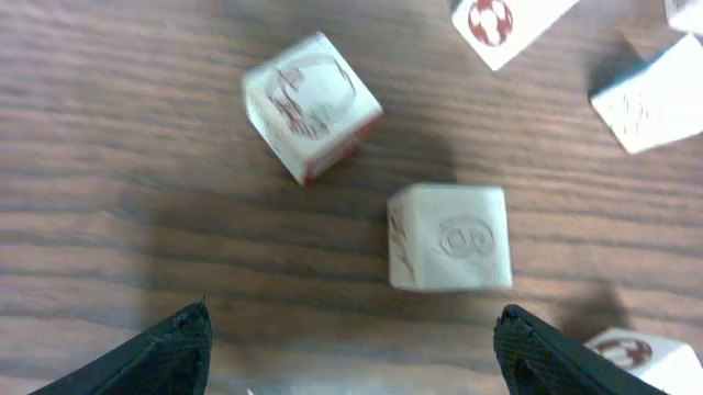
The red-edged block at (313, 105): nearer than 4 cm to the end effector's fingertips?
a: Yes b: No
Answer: b
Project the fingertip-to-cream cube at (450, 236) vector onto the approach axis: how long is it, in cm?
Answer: 2.1 cm
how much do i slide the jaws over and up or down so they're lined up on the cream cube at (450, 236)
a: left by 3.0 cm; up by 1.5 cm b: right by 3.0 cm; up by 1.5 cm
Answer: b
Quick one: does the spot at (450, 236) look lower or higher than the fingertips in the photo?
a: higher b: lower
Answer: a
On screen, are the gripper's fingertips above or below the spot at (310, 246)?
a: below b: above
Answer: a
